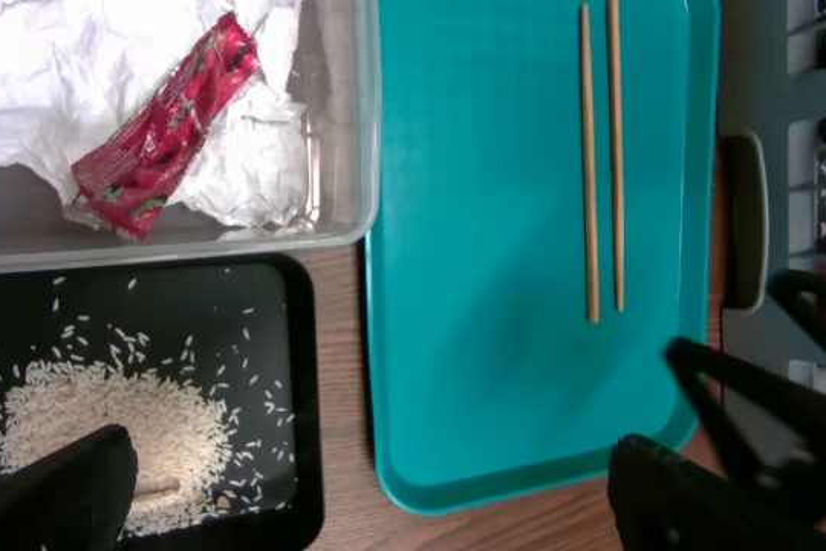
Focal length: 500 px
I need to move sideways to line up with the crumpled napkin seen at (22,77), and the move is 181 mm left.
To be aimed dead at the red wrapper, I should move in my camera view up.
In the gripper's frame, the crumpled napkin sits relative to its pointing line, up or down, at 53 mm up.
The lateral correction needed for the red wrapper is to the left.
